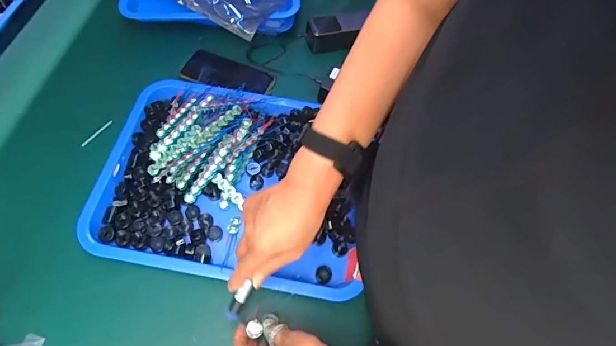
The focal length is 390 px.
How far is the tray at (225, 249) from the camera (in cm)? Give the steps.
Opposite edges: (74, 230), (363, 285)
True size ≈ 42.9 cm
Apparent size = √((363 − 74)² + (285 − 230)²) = 294 px
Depth = focal length × true size ÷ apparent size = 390 × 42.9 ÷ 294 = 56.9 cm
